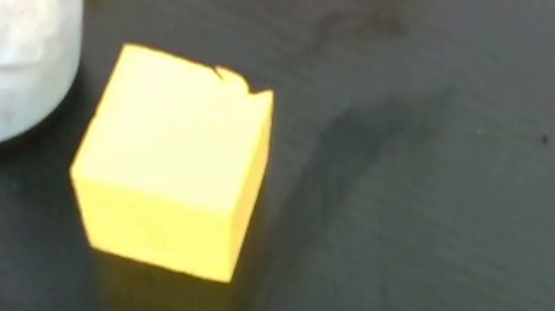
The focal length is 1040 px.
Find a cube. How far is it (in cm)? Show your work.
Pixel: (170, 163)
Edge pixels: (143, 261), (197, 64)
Apparent size = √((197 - 143)² + (261 - 64)²) = 204 px
True size ≈ 4.9 cm
Depth = focal length × true size / apparent size = 1040 × 4.9 / 204 = 25.0 cm
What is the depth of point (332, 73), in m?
0.292
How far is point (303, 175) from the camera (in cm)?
27.6
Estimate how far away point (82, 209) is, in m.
0.242
